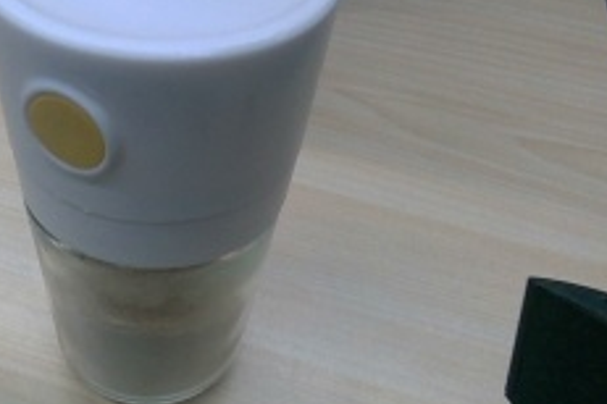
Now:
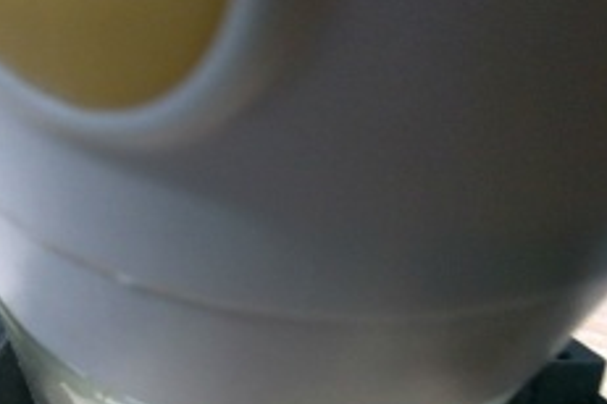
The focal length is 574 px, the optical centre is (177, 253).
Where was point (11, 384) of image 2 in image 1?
on the gripper
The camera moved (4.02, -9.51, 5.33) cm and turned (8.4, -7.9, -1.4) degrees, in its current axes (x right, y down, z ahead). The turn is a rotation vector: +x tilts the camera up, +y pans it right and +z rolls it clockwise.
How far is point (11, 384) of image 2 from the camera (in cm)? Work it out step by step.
In image 1: it moves with the camera, so can't triangulate
Estimated depth ≈ 7.8 cm
